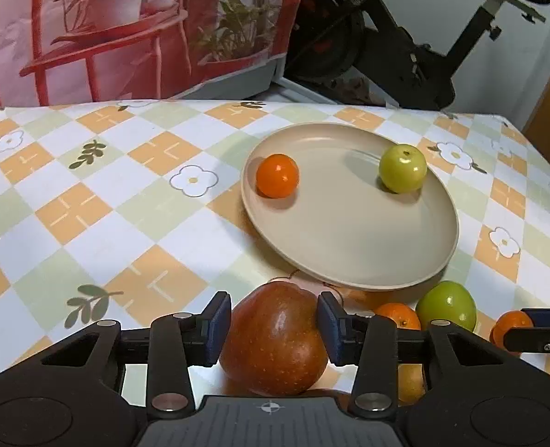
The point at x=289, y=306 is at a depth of 145 mm.
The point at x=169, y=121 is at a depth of 369 mm.
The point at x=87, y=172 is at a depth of 297 mm.
